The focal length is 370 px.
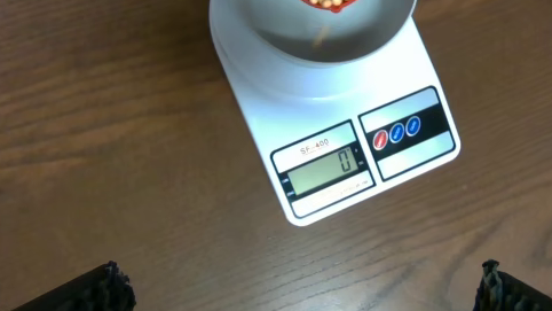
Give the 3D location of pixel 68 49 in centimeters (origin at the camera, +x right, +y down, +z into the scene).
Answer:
(-16.1, -8.2, 30.3)

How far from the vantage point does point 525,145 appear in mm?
305

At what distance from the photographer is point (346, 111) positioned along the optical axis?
0.281m

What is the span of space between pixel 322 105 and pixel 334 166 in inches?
1.88

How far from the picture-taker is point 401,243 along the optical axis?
296 mm

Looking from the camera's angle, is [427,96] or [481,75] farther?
[481,75]

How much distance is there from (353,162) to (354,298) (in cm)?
11.0

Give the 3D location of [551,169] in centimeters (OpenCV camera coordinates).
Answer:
(24.1, 1.2, 30.4)

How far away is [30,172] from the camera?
0.295 metres

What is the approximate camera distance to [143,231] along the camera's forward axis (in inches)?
11.54

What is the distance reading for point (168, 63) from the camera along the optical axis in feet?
0.996

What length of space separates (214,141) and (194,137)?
1.6 centimetres

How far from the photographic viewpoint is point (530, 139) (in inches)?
12.04

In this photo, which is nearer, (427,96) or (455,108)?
(427,96)

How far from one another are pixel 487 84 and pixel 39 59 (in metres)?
0.365

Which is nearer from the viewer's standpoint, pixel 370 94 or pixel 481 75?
pixel 370 94

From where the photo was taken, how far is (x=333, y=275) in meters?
0.293

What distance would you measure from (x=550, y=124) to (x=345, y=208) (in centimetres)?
19.8

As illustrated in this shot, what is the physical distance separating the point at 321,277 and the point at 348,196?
0.069m

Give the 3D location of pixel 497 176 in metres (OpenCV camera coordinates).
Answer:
(0.190, 0.018, 0.303)

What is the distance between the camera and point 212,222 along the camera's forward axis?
295 mm
